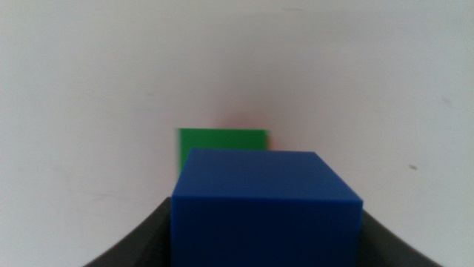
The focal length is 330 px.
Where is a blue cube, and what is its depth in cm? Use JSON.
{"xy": [267, 208], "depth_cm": 10.1}
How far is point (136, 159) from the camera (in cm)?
28.0
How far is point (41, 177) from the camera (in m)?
0.28
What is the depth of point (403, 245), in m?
0.09
